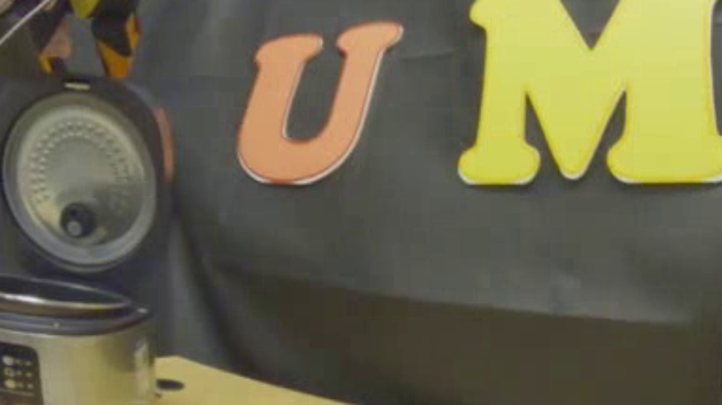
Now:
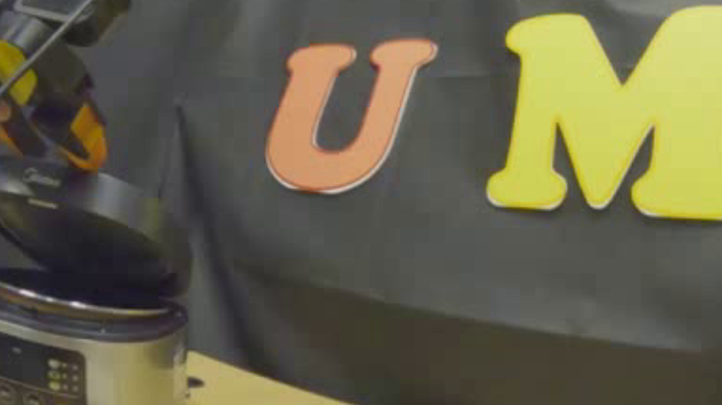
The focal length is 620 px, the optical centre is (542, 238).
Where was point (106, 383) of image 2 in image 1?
[62, 379]
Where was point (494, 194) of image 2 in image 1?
[466, 172]
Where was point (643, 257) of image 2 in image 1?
[623, 226]
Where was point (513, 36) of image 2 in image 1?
[478, 10]
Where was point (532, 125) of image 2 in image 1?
[501, 98]
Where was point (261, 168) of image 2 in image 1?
[232, 164]
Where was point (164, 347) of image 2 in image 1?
[123, 341]
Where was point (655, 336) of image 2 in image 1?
[641, 309]
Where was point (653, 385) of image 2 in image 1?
[642, 362]
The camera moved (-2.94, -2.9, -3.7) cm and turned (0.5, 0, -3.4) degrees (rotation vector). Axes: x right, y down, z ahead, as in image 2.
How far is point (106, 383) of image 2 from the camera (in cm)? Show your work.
Match in image 1: (62, 379)
Lens distortion: too large to triangulate
Depth by eye ≈ 41.2 cm
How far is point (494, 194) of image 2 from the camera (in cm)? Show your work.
Match in image 1: (466, 172)
Lens distortion: too large to triangulate
Depth by eye ≈ 85.5 cm
